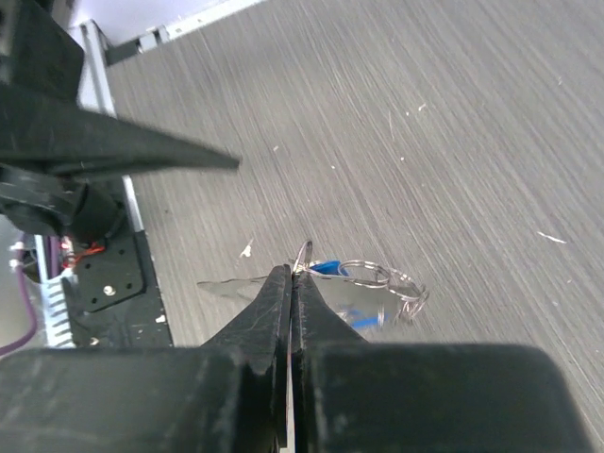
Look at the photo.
Point (142, 47) lies at roughly 57 cm from the camera.
In camera coordinates, point (549, 241) has a depth of 38 cm.
From the camera's viewpoint, the farther of point (138, 164) and point (548, 135) is point (548, 135).
